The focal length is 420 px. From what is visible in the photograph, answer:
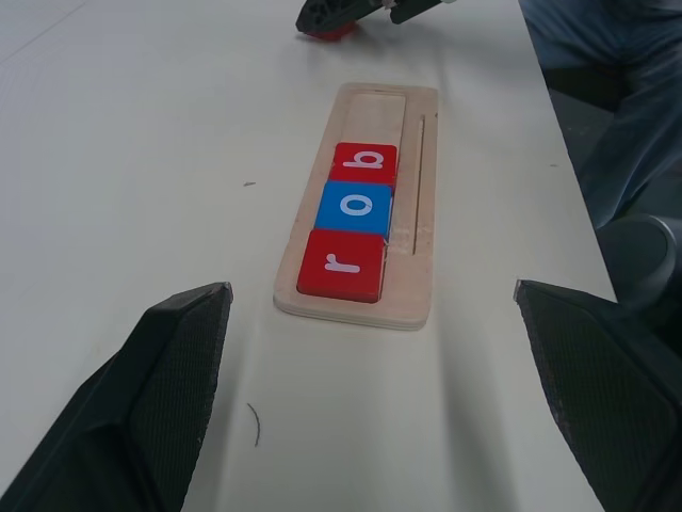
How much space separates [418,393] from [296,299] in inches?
2.08

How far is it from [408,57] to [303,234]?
183mm

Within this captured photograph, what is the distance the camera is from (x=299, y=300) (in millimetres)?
150

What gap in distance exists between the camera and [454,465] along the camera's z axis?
0.410 ft

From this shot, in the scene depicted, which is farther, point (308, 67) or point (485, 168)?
point (308, 67)

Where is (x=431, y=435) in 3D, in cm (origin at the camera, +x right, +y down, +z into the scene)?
(2.8, 5.6, 13.1)

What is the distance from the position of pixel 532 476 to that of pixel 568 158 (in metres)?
0.168

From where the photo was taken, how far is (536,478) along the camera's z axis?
4.82 inches

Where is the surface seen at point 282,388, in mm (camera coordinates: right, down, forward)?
(-19, 44, 141)

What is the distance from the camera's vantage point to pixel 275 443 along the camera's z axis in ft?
0.423

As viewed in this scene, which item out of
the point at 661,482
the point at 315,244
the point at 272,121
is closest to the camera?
the point at 661,482

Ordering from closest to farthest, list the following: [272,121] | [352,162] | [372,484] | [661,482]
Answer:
1. [661,482]
2. [372,484]
3. [352,162]
4. [272,121]

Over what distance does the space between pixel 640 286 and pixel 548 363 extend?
25.6 centimetres

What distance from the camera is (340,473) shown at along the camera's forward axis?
0.406ft

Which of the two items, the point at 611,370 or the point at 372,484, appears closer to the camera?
the point at 611,370

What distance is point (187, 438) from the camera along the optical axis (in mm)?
74

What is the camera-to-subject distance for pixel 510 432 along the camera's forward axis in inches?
5.17

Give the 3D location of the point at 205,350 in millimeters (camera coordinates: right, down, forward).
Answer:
(-28, 19, 85)

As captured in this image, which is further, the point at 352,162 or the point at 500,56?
the point at 500,56

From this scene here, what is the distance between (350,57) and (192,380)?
26.6cm

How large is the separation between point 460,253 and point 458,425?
2.95 inches

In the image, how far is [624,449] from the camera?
65 mm

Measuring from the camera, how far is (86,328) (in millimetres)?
154
